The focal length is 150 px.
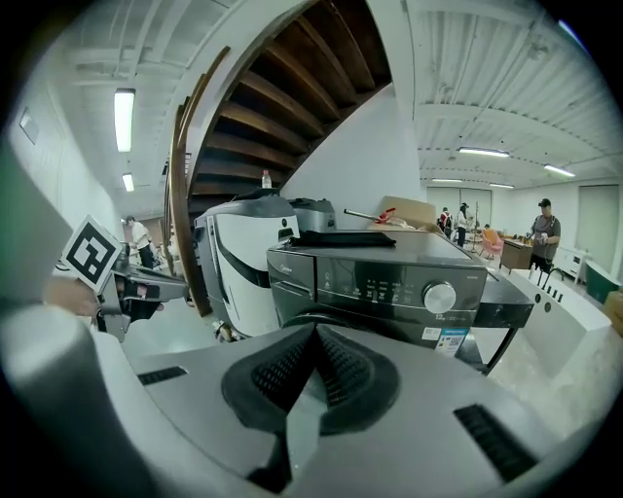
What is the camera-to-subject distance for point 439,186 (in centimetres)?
420.1

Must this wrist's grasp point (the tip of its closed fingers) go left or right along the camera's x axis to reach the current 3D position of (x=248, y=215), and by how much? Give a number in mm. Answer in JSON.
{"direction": "left", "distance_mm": 338}

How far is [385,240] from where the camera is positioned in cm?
46.4

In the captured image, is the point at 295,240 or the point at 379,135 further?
the point at 379,135

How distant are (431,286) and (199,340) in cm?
178.8

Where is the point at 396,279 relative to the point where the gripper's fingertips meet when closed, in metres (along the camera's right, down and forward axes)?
(0.191, 0.013, 0.190)

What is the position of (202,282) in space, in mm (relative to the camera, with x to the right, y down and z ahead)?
(-1294, 385, 1478)

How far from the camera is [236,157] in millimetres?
1334

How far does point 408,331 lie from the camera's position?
294 millimetres

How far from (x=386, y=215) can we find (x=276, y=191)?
85.4 cm

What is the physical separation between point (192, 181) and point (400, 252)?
1.785 m

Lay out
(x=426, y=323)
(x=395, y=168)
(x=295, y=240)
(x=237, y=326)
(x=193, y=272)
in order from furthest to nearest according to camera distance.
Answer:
(x=395, y=168), (x=193, y=272), (x=237, y=326), (x=295, y=240), (x=426, y=323)

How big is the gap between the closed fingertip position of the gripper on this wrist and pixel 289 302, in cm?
41.3

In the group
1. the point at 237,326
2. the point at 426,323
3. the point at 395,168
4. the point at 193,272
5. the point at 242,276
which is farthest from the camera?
the point at 395,168

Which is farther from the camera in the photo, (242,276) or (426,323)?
(242,276)

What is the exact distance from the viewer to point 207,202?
5.218ft

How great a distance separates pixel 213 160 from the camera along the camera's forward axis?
1.203 m

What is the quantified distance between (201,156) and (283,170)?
1231 mm

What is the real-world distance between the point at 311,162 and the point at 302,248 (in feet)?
6.148

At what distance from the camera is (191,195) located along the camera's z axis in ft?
4.235

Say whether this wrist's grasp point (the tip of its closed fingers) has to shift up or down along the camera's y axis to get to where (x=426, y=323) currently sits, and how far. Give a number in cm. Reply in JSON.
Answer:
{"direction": "down", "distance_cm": 11.8}

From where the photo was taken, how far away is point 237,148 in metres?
1.189

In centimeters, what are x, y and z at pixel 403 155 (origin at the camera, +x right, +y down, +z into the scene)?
(113.2, -118.9, 149.0)

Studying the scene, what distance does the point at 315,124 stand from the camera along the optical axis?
1.504 meters

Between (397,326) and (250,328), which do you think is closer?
(397,326)

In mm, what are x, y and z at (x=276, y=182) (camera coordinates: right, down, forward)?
(-542, -1013, 2065)

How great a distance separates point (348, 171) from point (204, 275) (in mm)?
1939
